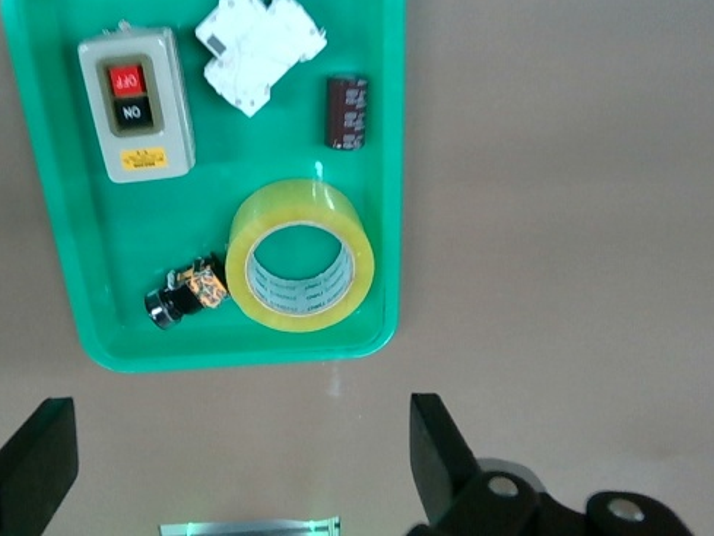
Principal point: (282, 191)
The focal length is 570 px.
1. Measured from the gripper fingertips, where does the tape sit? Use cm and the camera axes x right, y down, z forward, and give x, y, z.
(4.2, 2.4, 28.2)
